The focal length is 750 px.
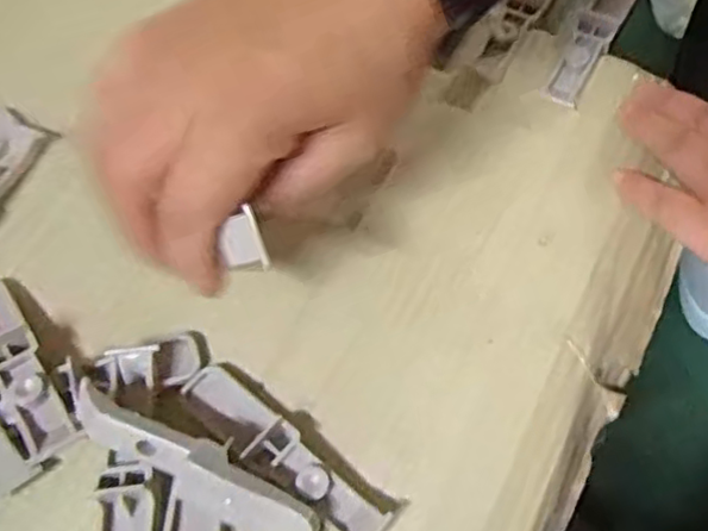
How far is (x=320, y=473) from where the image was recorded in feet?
0.915

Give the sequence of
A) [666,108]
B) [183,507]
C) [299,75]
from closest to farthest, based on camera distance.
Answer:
[299,75], [183,507], [666,108]

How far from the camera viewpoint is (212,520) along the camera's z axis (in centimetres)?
28.1

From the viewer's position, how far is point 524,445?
28.8 centimetres

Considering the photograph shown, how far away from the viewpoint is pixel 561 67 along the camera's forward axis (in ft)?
1.197

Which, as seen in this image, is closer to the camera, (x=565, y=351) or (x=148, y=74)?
(x=148, y=74)

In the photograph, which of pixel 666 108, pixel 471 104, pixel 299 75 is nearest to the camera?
pixel 299 75

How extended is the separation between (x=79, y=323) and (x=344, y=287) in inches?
4.47

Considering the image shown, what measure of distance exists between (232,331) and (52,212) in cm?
10.7

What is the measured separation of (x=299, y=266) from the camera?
1.107 ft

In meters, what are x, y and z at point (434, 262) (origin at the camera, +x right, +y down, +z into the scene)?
(0.037, -0.001, 0.329)

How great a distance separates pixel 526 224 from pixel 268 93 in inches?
5.74

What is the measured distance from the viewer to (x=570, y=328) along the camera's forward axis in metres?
0.306

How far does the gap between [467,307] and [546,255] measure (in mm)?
43

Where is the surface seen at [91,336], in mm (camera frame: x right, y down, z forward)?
(-108, 30, 340)

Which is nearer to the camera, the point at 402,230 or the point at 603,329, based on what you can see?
the point at 603,329

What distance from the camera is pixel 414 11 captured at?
0.790 ft

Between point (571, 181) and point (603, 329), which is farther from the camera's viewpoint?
point (571, 181)

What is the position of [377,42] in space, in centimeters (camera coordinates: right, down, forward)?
(0.9, -7.0, 23.9)

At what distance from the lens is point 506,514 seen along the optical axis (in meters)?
0.277

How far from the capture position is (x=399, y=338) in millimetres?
316

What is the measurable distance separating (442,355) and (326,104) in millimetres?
122
